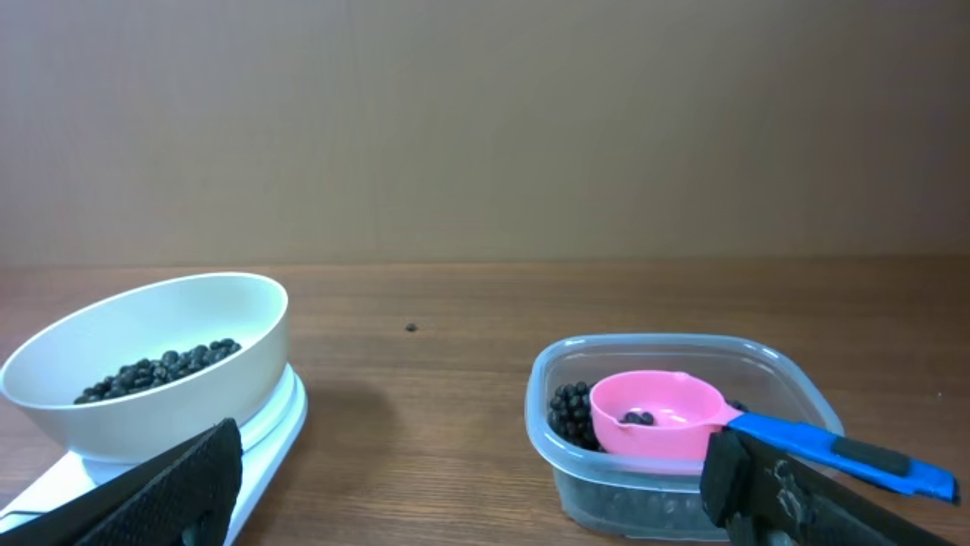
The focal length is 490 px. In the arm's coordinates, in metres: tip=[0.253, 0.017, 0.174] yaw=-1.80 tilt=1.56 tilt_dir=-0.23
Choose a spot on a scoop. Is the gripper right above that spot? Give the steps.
Scoop: pixel (660, 414)
Where the gripper would land: below the picture
Offset right in the picture: about 0.102 m
Offset up in the picture: about 0.169 m
Picture right, in the arm's axes = (cos(yaw), sin(yaw)) = (cos(-1.80), sin(-1.80)) = (-0.227, -0.974)
Picture up, in the arm's axes = (-sin(yaw), cos(yaw)) = (0.974, -0.227)
Move = offset right * picture right + offset up * picture up = 0.102 * (-0.227, -0.974) + 0.169 * (0.974, -0.227) = (0.141, -0.138) m
Target = tip + move = (0.253, 0.017) + (0.141, -0.138) = (0.394, -0.121) m
Length of the move = sqrt(0.141^2 + (-0.138)^2) = 0.197 m
Lined up (within 0.02 m)? 0.197 >= 0.02, so no
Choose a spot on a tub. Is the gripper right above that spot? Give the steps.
Tub: pixel (682, 470)
Where the gripper would land: below the picture
Offset right in the picture: about 0.086 m
Offset up in the picture: about 0.096 m
Picture right, in the arm's axes = (cos(yaw), sin(yaw)) = (cos(-1.80), sin(-1.80)) = (-0.227, -0.974)
Picture up, in the arm's axes = (-sin(yaw), cos(yaw)) = (0.974, -0.227)
Move = offset right * picture right + offset up * picture up = 0.086 * (-0.227, -0.974) + 0.096 * (0.974, -0.227) = (0.074, -0.106) m
Target = tip + move = (0.253, 0.017) + (0.074, -0.106) = (0.327, -0.089) m
Length of the move = sqrt(0.074^2 + (-0.106)^2) = 0.129 m
Lined up (within 0.02 m)? 0.129 >= 0.02, so no
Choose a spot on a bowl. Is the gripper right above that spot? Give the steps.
Bowl: pixel (152, 364)
Where the gripper would land: below the picture
Offset right in the picture: about -0.256 m
Offset up in the picture: about 0.229 m
Picture right, in the arm's axes = (cos(yaw), sin(yaw)) = (cos(-1.80), sin(-1.80)) = (-0.227, -0.974)
Picture up, in the arm's axes = (-sin(yaw), cos(yaw)) = (0.974, -0.227)
Move = offset right * picture right + offset up * picture up = -0.256 * (-0.227, -0.974) + 0.229 * (0.974, -0.227) = (0.281, 0.197) m
Target = tip + move = (0.253, 0.017) + (0.281, 0.197) = (0.534, 0.214) m
Length of the move = sqrt(0.281^2 + 0.197^2) = 0.343 m
Lined up (within 0.02 m)? 0.343 >= 0.02, so no
